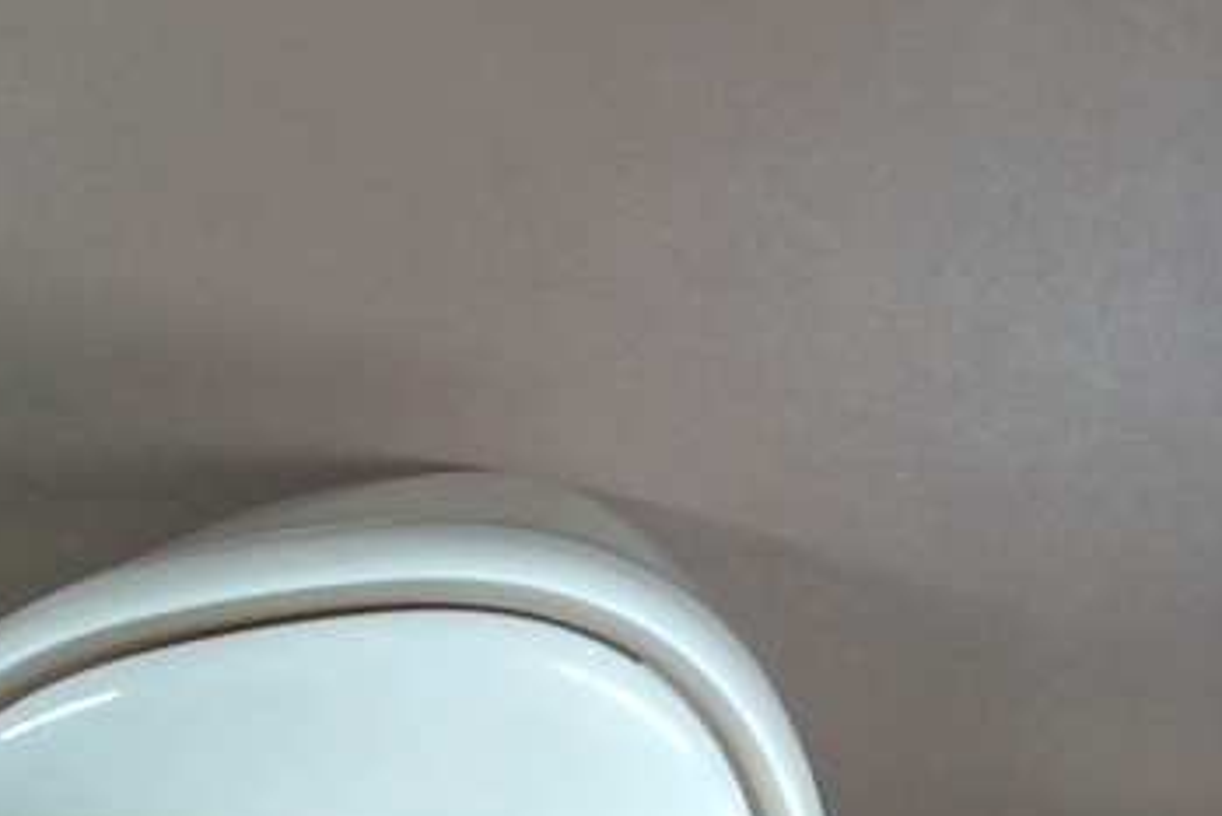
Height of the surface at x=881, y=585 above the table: 0 in.
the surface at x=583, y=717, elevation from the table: 5 in.
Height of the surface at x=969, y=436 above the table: 0 in.
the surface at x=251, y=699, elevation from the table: 5 in.
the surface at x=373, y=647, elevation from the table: 5 in.
